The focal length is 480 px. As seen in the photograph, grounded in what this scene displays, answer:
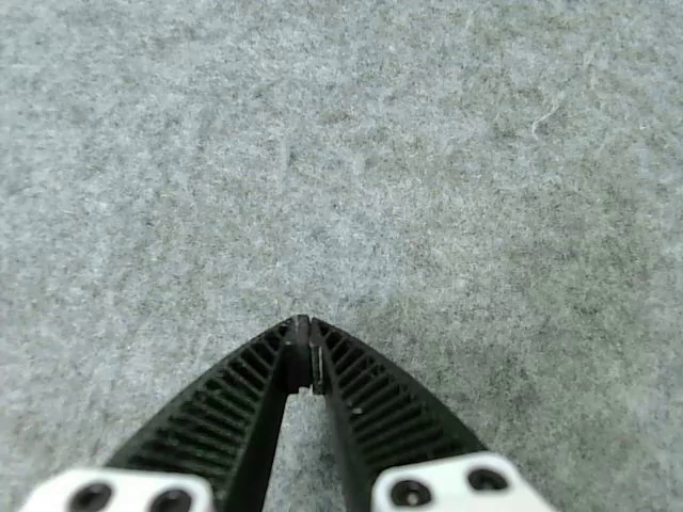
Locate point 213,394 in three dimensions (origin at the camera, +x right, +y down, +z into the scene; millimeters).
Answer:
(-23, 28, 96)

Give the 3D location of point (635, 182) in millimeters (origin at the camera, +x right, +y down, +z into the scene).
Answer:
(103, -22, 164)

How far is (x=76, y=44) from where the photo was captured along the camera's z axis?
0.602 feet

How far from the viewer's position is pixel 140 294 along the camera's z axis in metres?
0.155

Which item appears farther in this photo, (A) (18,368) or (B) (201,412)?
(A) (18,368)

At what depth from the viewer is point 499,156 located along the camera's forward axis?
0.167 meters

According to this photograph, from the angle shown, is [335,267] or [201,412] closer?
[201,412]

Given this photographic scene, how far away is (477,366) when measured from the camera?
147 millimetres

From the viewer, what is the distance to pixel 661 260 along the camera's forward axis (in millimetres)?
155

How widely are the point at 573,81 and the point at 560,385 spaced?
0.352ft

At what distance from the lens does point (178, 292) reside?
0.155 meters

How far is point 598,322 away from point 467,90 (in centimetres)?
9.0

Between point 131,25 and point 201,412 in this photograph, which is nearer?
point 201,412

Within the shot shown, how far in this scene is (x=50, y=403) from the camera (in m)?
0.146

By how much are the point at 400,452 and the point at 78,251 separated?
0.127 m

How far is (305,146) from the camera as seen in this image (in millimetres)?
169

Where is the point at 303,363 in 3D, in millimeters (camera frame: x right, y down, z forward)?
(-6, 28, 118)

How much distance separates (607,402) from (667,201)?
7.1 cm

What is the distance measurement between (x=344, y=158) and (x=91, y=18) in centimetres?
11.4

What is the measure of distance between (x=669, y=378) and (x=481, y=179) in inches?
3.24

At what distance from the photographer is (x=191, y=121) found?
0.173 meters
